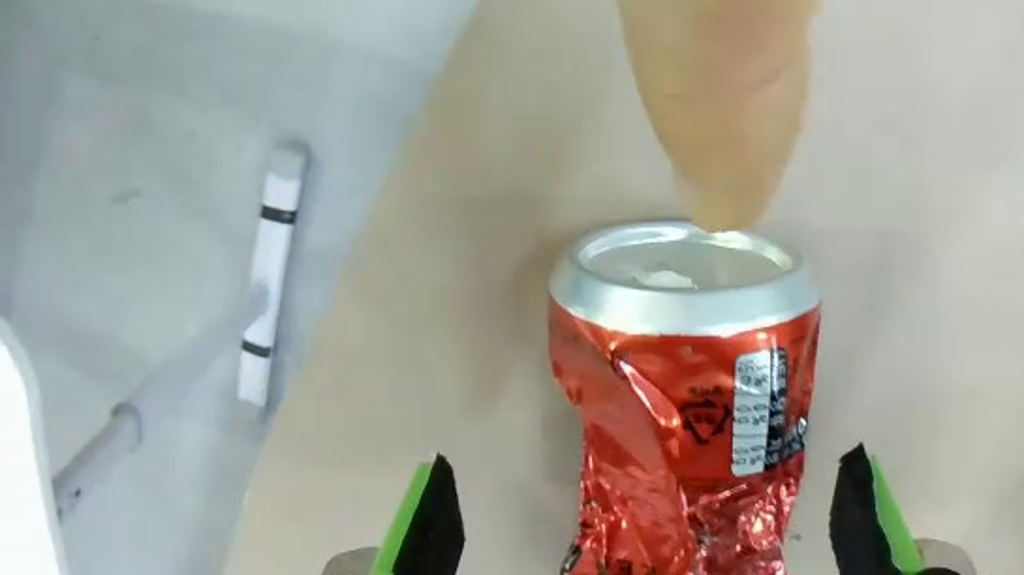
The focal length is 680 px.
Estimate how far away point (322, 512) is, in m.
0.179
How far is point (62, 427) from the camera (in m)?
1.161
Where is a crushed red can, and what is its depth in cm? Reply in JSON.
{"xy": [686, 457], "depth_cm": 11.6}
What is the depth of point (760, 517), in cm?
12.7
